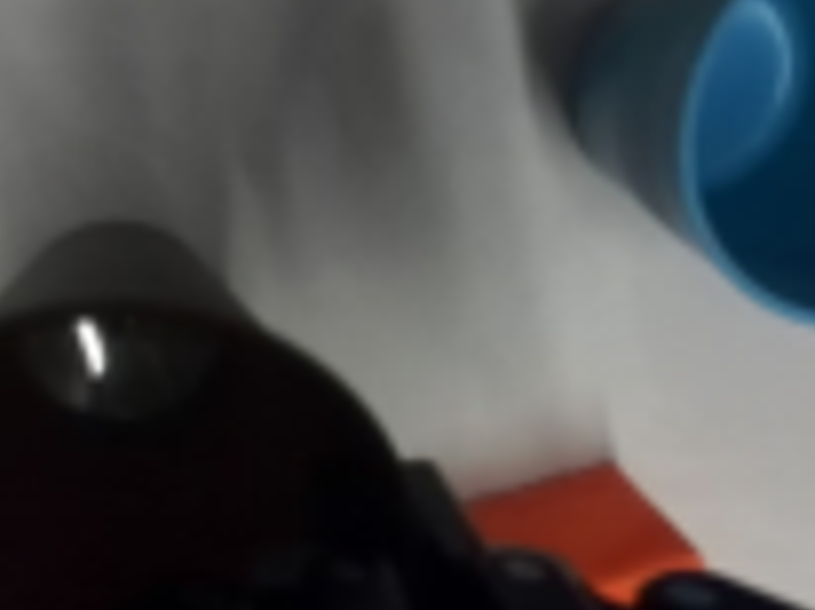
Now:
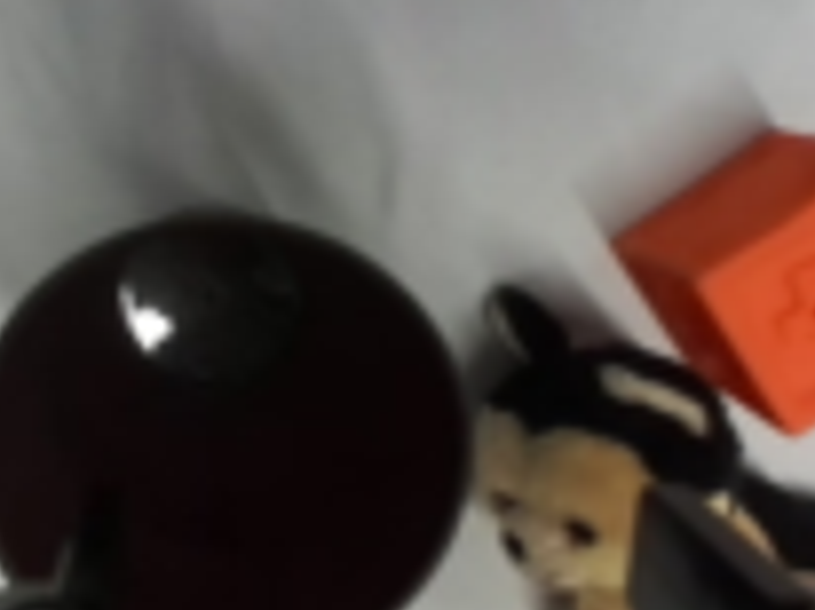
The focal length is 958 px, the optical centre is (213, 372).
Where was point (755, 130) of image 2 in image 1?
[597, 459]
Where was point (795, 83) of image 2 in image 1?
[652, 422]
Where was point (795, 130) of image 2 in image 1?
[637, 465]
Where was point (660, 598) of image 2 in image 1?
on the gripper
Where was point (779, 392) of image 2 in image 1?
out of view
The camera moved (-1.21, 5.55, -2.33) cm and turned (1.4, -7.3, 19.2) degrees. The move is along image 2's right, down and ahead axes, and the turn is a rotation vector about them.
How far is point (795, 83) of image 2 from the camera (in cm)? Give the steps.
Match in image 1: (652, 422)
Lens distortion: small
With the camera's turn undone = (652, 422) rotated by (-1.4, 7.3, -19.2) degrees = (803, 271)
Shift in y = 271 - 83 = 188 px
Pixels from centre = 271 - 372 = -101 px
Depth = (focal length * move down - pixels from centre * move ahead) / shift = (958 * 5.55 - (-101) * (-2.33)) / 188 = (5316.9 - 235.33) / 188 = 5081.57 / 188 = 27.0 cm
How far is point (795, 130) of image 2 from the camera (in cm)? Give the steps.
Match in image 1: (637, 465)
Lens distortion: small
With the camera's turn undone = (637, 465) rotated by (-1.4, 7.3, -19.2) degrees = (803, 319)
Shift in y = 319 - 130 = 189 px
Pixels from centre = 319 - 372 = -53 px
Depth = (focal length * move down - pixels from centre * move ahead) / shift = (958 * 5.55 - (-53) * (-2.33)) / 189 = (5316.9 - 123.49) / 189 = 5193.41 / 189 = 27.5 cm
